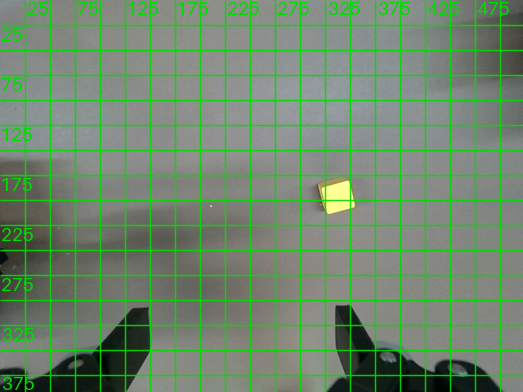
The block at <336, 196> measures 5.5 cm across.
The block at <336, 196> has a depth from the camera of 54.4 cm.
